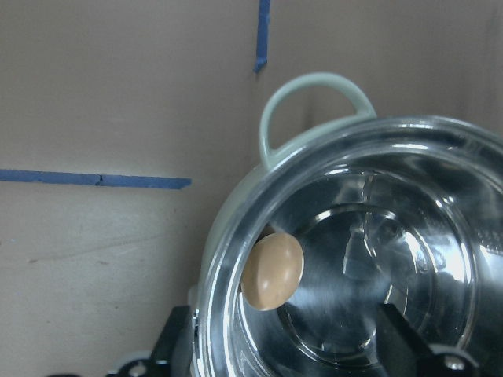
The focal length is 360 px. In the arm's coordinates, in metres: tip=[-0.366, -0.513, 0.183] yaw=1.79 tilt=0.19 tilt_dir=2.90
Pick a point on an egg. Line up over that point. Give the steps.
Egg: at (273, 270)
Where the gripper would land: (260, 279)
Error right in the picture: about 0.009 m
Error up in the picture: about 0.006 m
Picture right, in the arm's axes = (cos(yaw), sin(yaw)) = (cos(1.79), sin(1.79)) = (-0.217, 0.976)
Picture up, in the arm's axes = (-sin(yaw), cos(yaw)) = (-0.976, -0.217)
Move = error right * picture right + error up * picture up = 0.009 * (-0.217, 0.976) + 0.006 * (-0.976, -0.217) = (-0.008, 0.007) m
Target = tip + move = (-0.366, -0.513) + (-0.008, 0.007) = (-0.374, -0.506) m
Length of the move = sqrt((-0.008)^2 + 0.007^2) = 0.011 m
Lined up already (within 0.02 m)? 0.011 < 0.02, so yes
